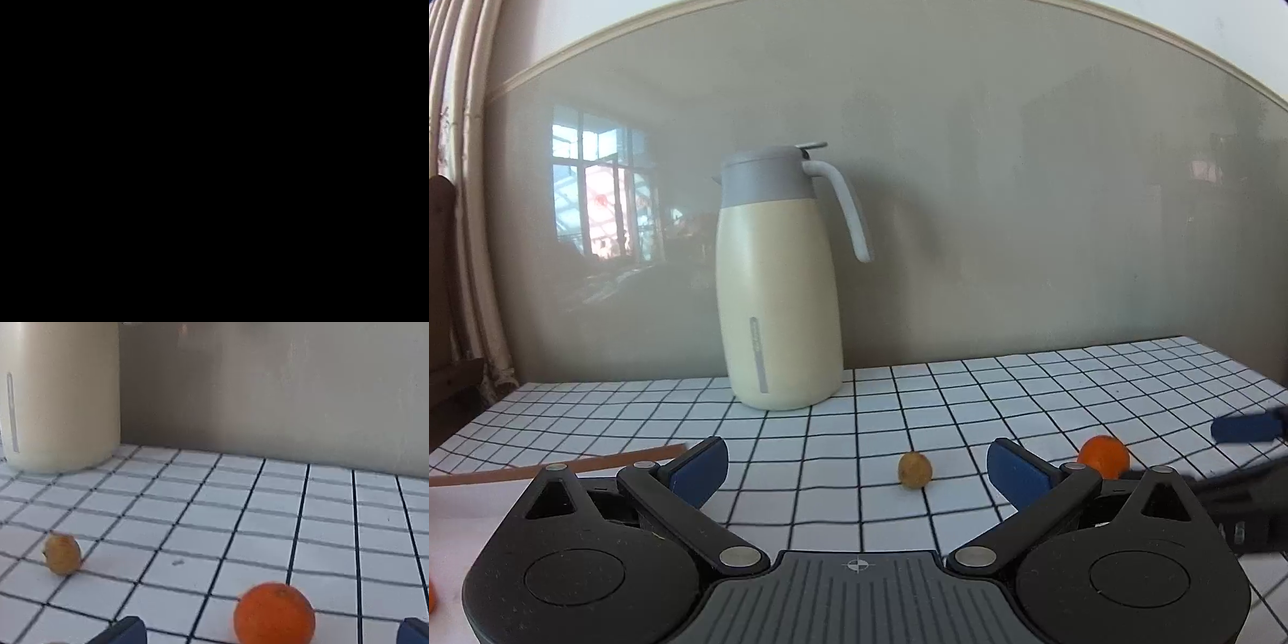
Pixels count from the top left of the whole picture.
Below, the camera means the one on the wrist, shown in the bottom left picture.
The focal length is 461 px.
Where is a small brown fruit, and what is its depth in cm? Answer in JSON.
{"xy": [62, 553], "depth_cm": 27.8}
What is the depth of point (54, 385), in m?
0.387
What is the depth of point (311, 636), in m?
0.237
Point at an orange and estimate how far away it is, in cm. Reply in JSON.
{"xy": [275, 620], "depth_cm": 22.9}
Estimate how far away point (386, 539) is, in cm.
36.9
